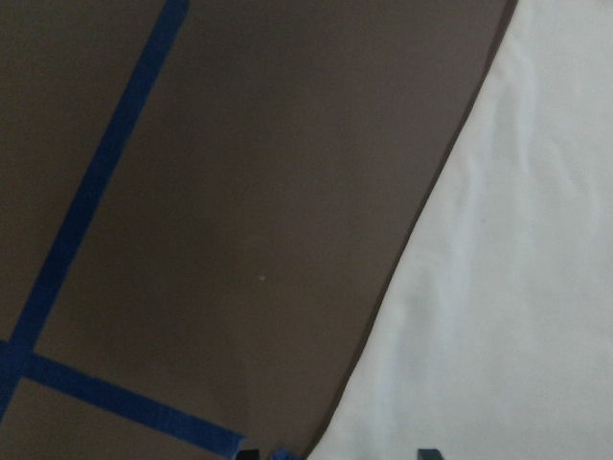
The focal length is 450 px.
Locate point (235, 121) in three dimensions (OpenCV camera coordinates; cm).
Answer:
(-2.9, -4.5, 18.1)

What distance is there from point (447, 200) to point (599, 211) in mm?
63

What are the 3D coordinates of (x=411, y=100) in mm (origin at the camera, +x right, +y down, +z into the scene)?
(43, -55, 184)

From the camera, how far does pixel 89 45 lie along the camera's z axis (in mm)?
183

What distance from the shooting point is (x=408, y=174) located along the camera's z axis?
0.18 metres

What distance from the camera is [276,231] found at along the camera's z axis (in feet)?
0.58

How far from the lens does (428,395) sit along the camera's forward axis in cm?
17.3

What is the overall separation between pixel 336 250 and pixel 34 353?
123 millimetres

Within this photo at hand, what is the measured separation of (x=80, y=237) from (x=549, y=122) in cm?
19.6

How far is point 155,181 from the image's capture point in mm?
179

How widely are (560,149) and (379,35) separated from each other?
0.290 ft

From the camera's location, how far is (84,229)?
0.578 feet

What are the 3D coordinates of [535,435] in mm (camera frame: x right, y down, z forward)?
(89, 79, 172)

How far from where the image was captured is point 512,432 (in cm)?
17.2

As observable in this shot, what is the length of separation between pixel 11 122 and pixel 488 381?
217mm

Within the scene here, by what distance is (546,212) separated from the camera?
7.12 inches

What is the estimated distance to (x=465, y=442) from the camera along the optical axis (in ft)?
0.56

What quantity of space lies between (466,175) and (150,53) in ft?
0.46
